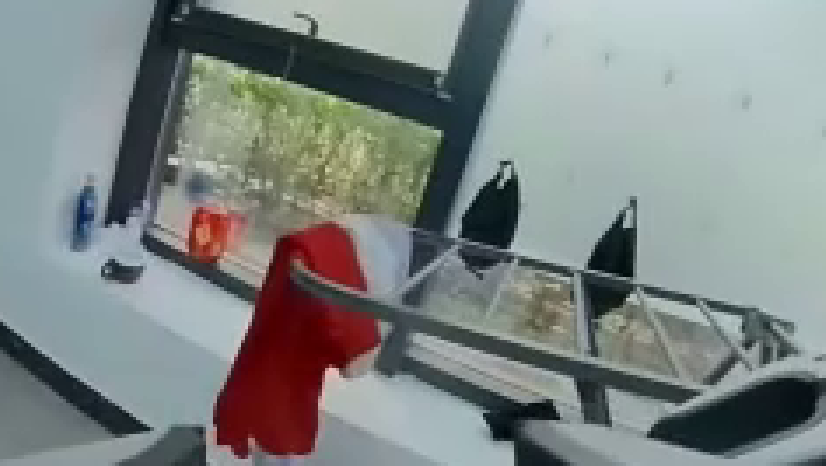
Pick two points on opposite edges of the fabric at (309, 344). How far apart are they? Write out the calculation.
Actual size ≈ 36.8 cm
Edge pixels: (267, 455), (357, 219)
Apparent size = √((357 - 267)² + (455 - 219)²) = 253 px
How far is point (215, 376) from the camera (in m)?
1.136
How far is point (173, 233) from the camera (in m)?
1.555
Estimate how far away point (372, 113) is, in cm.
136.6
